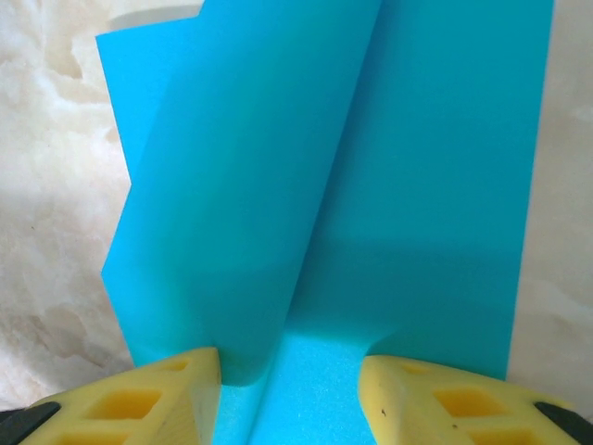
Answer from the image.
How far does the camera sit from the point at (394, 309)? ~0.078 m.
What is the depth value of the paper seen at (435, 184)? ~0.067 m.
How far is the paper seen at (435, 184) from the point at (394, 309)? ~0.028 m.
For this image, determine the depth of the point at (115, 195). ~0.107 m.
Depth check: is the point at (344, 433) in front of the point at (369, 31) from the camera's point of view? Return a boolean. False
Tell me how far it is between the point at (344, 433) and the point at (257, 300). ~0.044 m.
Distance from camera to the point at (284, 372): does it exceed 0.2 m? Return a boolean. False
